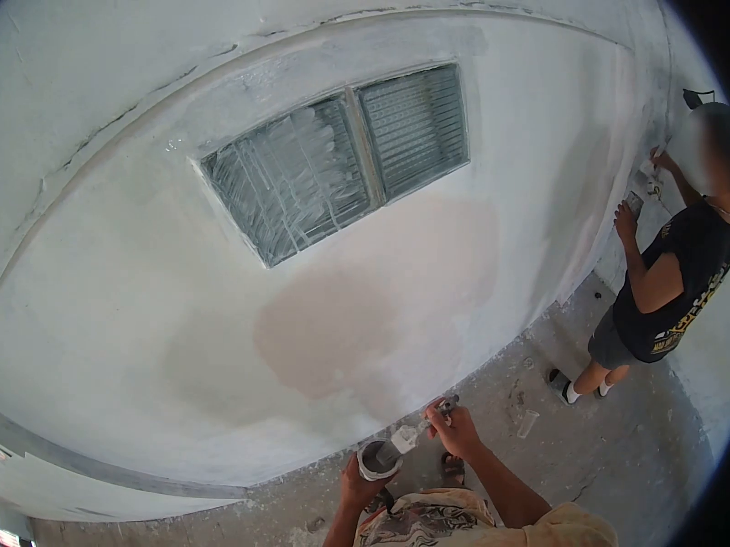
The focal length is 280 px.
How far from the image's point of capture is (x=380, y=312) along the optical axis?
593mm

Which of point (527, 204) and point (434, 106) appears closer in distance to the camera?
point (434, 106)

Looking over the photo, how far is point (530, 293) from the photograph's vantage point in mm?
1175

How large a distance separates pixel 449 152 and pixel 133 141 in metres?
0.43

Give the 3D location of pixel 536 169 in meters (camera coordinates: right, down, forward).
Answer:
(0.441, -0.258, 0.578)

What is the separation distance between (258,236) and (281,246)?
38 mm

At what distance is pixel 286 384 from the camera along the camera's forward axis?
1.987 feet

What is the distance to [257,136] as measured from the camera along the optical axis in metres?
0.26

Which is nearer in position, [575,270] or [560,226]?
[560,226]

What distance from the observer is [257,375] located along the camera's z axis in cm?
53.2

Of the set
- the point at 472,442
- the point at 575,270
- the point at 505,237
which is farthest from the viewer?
the point at 575,270

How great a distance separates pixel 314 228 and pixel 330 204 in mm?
40

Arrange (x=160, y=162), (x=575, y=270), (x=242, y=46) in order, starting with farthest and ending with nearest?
(x=575, y=270) > (x=160, y=162) > (x=242, y=46)

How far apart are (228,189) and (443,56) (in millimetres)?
340

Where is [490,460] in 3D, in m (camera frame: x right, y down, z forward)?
(0.254, 0.354, 0.410)

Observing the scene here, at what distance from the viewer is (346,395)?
2.665 ft

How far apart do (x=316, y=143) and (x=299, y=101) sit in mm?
57

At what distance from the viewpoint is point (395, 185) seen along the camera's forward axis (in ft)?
1.29

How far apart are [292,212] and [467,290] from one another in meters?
0.60

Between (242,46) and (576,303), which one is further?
(576,303)

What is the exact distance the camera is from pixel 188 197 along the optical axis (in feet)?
0.87

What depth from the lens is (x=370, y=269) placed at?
0.49 meters

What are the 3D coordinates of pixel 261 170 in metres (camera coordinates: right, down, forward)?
(-0.114, -0.118, 0.287)
